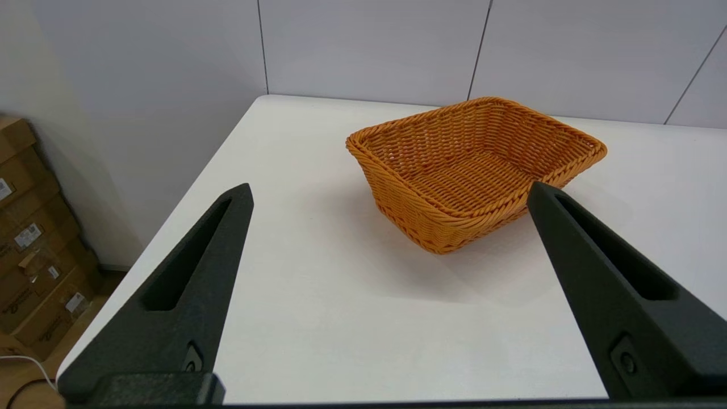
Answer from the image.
<question>Given the spot at pixel (283, 169) and the spot at pixel (245, 380), return the one farther from the camera.
[A] the spot at pixel (283, 169)
[B] the spot at pixel (245, 380)</question>
<answer>A</answer>
<question>Which one is more distant from the lens: the spot at pixel (244, 307) or the spot at pixel (359, 207)?
[A] the spot at pixel (359, 207)
[B] the spot at pixel (244, 307)</question>
<answer>A</answer>
<question>Tell me the distance between the camera and the spot at pixel (647, 232).
[A] 47 cm
[B] 67 cm</question>
<answer>A</answer>
<question>between the spot at pixel (133, 53) and the spot at pixel (601, 278) which is further from camera
[A] the spot at pixel (133, 53)
[B] the spot at pixel (601, 278)</question>
<answer>A</answer>
<question>how far is it the spot at pixel (359, 207) to the spot at pixel (601, 278)
[A] 18 cm
[B] 38 cm</question>
<answer>B</answer>
